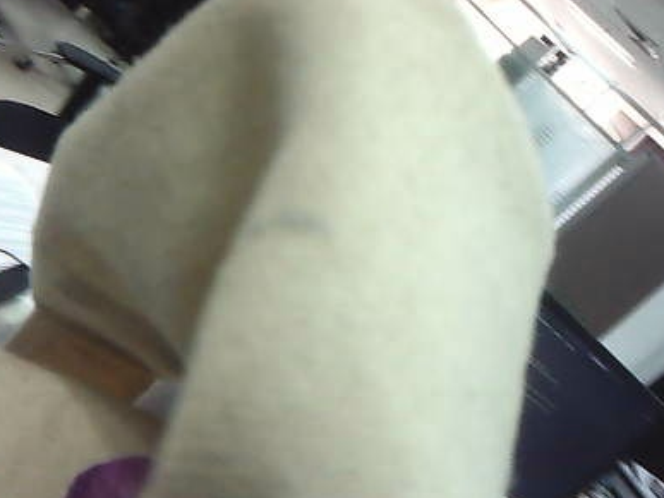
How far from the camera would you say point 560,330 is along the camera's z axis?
4.129ft

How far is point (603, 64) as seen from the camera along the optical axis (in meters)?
5.785

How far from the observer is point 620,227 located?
3.526 meters

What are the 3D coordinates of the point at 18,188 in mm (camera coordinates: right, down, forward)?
(-506, -101, 1318)

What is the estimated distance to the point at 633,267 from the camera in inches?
139.35

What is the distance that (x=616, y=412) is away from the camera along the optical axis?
143.1 centimetres

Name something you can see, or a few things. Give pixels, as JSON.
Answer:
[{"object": "canvas bag", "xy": [337, 289]}]

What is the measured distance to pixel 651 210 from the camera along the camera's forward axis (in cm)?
349.2

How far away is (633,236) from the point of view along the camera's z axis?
3519 millimetres

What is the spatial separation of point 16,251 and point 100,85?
1.327 m

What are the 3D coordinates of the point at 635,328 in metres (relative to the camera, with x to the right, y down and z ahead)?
(1.455, 0.385, 3.653)

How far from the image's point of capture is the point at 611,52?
5.766 m
